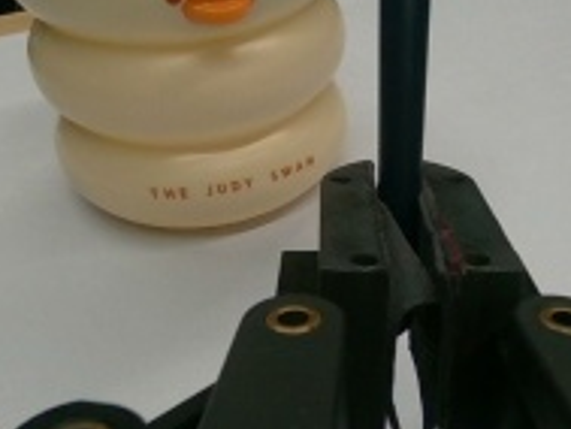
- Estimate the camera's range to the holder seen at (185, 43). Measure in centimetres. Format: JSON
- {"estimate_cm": 17.6}
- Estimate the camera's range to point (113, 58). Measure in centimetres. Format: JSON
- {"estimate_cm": 18.0}
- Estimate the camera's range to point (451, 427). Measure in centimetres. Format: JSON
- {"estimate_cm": 8.2}
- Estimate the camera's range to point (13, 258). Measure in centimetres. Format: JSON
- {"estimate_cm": 21.1}
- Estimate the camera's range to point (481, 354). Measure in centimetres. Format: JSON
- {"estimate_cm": 7.8}
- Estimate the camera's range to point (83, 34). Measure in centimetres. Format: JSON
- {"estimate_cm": 17.8}
